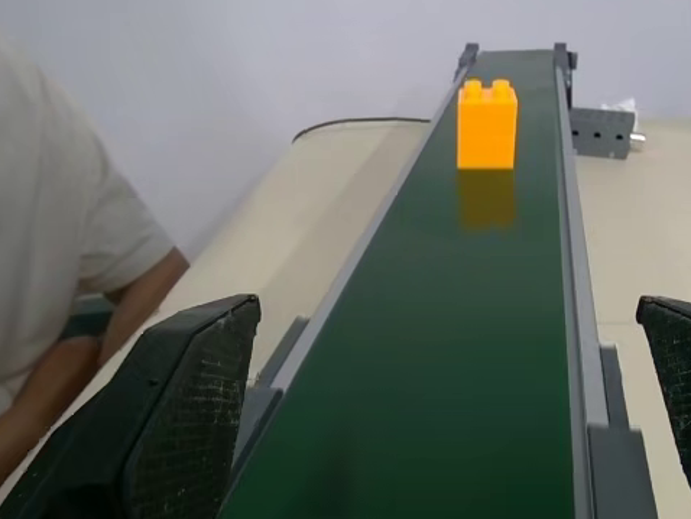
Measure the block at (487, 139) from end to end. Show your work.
Physical size ≈ 4.0 cm
Endpoints: (487, 88), (487, 168)
Apparent size = 168 − 88 = 80 px
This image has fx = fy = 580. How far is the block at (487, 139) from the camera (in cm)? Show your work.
Distance from the camera = focal length × physical size / apparent size = 580 × 4.0 / 80 = 29.0 cm
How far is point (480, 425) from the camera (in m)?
0.143
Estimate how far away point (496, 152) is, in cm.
29.0
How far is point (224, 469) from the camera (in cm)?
8.4
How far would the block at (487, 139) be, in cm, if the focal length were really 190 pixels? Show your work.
Distance from the camera = focal length × physical size / apparent size = 190 × 4.0 / 80 = 9.5 cm
